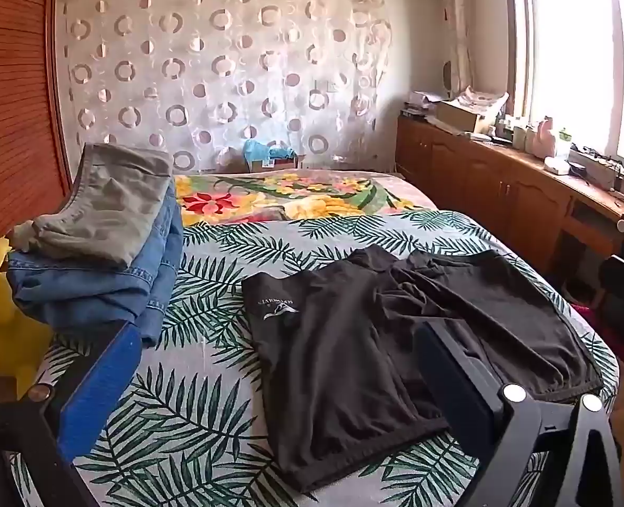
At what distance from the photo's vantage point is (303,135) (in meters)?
2.13

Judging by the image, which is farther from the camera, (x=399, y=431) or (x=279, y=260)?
(x=279, y=260)

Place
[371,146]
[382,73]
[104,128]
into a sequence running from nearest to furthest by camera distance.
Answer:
[104,128] < [382,73] < [371,146]

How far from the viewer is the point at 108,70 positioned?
1.53 meters

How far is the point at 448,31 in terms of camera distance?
1788mm

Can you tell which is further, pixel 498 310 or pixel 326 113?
pixel 326 113

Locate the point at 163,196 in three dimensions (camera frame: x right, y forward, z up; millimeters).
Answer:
(-191, 387, 73)

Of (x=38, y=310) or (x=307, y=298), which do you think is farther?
(x=307, y=298)

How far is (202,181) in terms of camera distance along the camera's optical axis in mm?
1393

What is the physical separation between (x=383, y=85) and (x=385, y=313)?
2.19 meters

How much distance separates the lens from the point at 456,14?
1.60 meters

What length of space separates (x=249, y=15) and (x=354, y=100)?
3.002ft

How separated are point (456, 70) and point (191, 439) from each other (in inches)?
95.55

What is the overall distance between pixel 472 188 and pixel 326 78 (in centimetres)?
116.8

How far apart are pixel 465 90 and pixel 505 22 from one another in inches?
23.27

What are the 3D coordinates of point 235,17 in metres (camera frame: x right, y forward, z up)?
(-0.435, 1.607, 1.470)

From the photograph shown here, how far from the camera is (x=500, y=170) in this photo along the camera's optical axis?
146.9cm

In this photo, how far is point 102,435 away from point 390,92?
244.9 cm

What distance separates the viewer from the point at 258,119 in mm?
2013

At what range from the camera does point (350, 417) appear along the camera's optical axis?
0.809 feet

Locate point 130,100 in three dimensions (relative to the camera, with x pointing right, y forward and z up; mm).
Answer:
(-1142, 1685, 975)

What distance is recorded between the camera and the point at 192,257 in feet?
1.45

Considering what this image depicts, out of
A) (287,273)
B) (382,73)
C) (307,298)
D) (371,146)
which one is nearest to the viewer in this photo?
(307,298)
